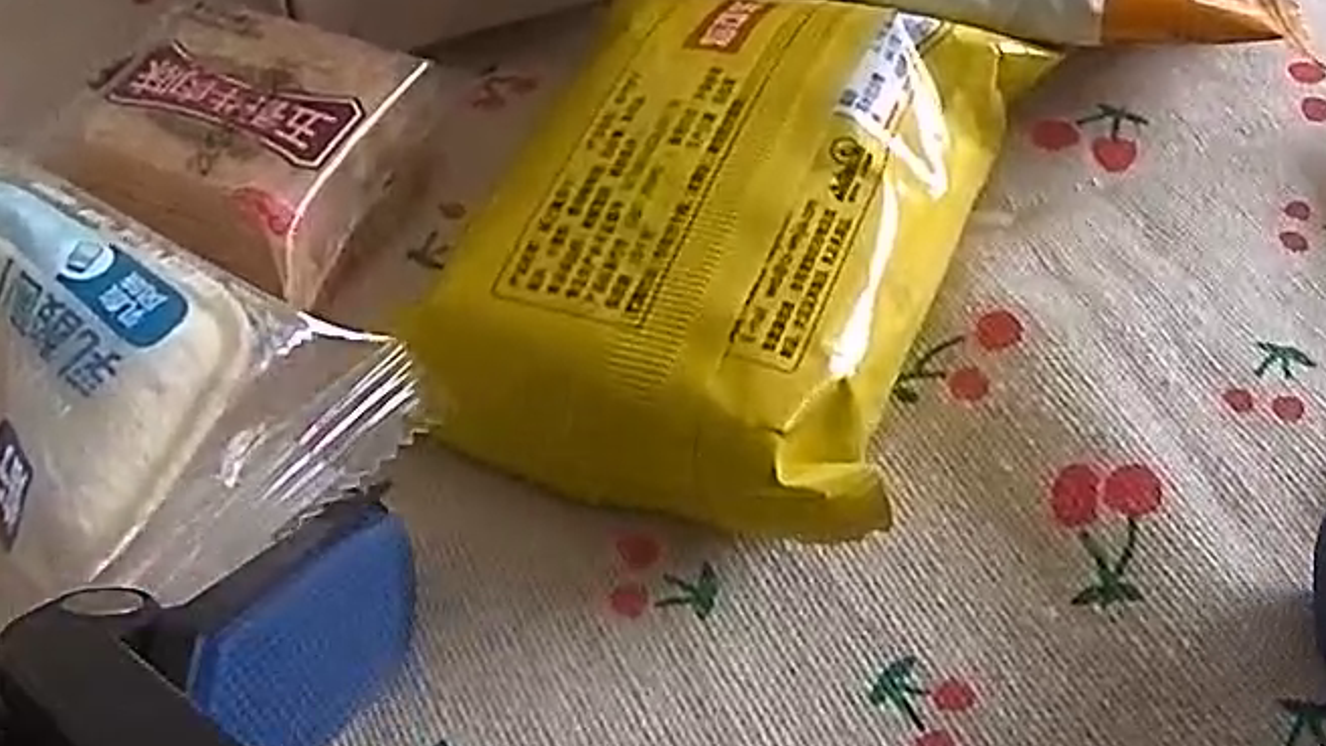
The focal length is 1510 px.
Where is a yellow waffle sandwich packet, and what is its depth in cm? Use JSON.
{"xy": [680, 310], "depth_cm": 15.8}
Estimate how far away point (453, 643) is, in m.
0.148
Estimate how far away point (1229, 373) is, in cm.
17.7
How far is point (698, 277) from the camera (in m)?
0.160
